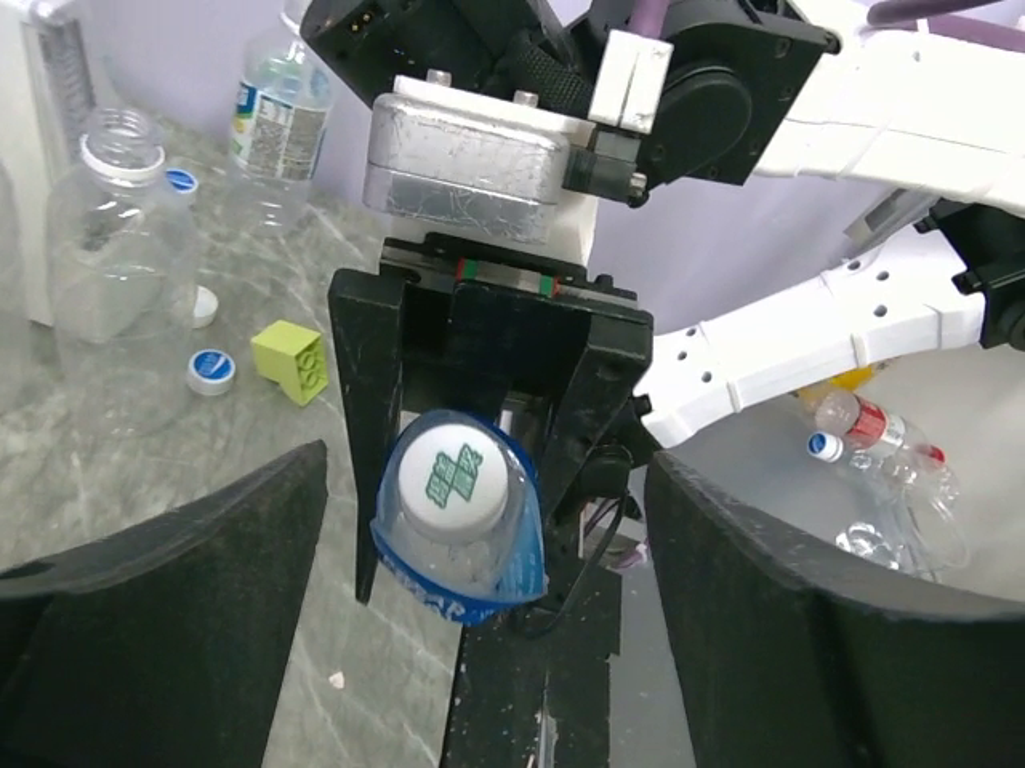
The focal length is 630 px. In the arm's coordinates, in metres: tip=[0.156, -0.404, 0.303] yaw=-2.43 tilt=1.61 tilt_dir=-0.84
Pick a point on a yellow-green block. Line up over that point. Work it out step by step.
Yellow-green block: at (292, 357)
Where the gripper would land: (452, 503)
Error right in the picture ≈ -0.051 m
Error up in the picture ≈ 0.220 m
Picture right, in the arm's axes = (cos(yaw), sin(yaw)) = (cos(-2.43), sin(-2.43)) = (-0.757, -0.653)
Picture up, in the arm's axes = (-sin(yaw), cos(yaw)) = (0.653, -0.757)
Move = error right * picture right + error up * picture up = -0.051 * (-0.757, -0.653) + 0.220 * (0.653, -0.757) = (0.182, -0.133) m
Goal = tip + move = (0.156, -0.404) + (0.182, -0.133) = (0.338, -0.537) m
Length of the move = sqrt(0.182^2 + (-0.133)^2) = 0.225 m
Lined up before the move (within 0.02 m)? 0.225 >= 0.02, so no
